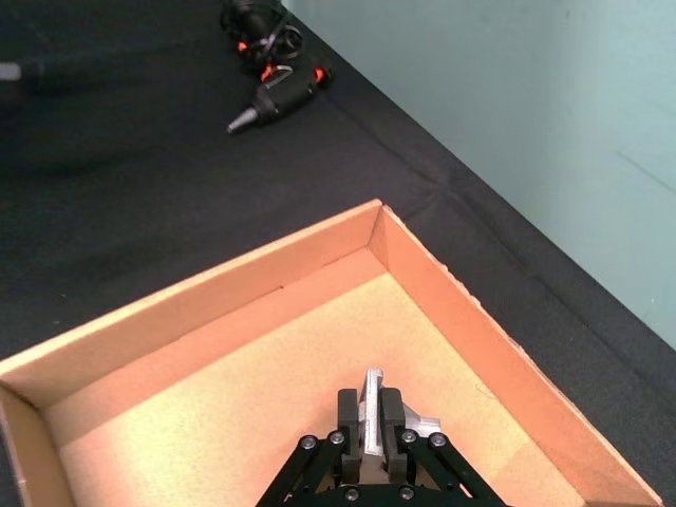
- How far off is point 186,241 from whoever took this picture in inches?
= 10.0
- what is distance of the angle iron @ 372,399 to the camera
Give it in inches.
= 6.1
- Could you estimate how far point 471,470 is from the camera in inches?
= 4.8
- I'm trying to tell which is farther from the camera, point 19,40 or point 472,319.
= point 19,40
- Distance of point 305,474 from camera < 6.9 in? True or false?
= True
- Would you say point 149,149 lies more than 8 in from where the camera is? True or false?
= True
